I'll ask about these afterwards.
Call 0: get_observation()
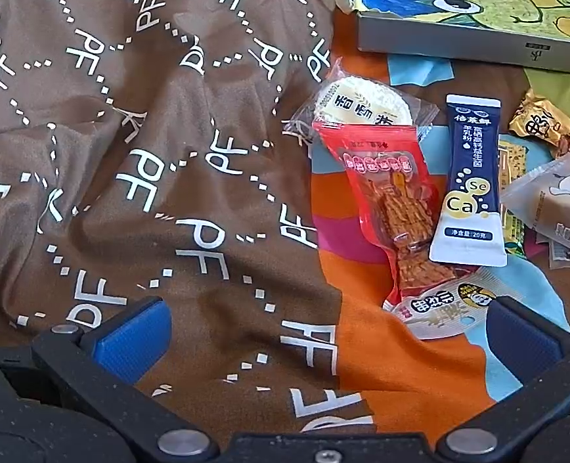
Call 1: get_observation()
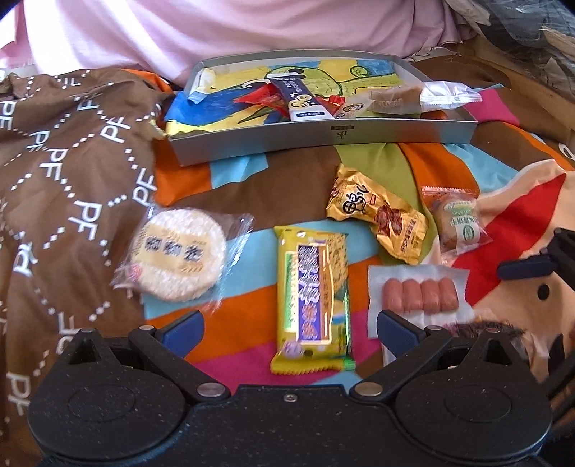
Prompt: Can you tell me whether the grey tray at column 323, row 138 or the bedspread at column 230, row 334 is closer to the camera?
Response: the bedspread

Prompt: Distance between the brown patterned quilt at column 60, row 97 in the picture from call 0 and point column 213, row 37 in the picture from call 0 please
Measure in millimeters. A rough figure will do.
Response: 121 millimeters

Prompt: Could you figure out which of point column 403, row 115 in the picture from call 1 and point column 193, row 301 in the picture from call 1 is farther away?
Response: point column 403, row 115 in the picture from call 1

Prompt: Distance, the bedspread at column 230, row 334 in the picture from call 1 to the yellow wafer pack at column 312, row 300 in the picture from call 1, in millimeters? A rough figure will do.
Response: 61 millimeters

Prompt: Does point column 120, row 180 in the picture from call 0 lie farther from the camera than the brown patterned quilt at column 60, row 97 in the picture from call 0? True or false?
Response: false

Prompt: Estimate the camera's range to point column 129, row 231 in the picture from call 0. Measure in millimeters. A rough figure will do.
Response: 244 millimeters

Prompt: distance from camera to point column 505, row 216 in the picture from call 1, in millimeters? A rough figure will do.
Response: 212 millimeters

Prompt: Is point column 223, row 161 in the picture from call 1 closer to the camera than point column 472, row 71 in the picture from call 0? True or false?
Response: true

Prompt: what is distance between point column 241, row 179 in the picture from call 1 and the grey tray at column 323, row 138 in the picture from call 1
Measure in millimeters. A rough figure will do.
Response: 91 millimeters

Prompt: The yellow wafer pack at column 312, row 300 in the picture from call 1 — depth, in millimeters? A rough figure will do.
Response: 181 millimeters

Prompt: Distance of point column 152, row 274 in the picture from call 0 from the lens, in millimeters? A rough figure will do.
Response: 236 millimeters

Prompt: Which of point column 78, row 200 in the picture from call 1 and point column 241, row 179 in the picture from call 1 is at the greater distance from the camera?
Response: point column 241, row 179 in the picture from call 1

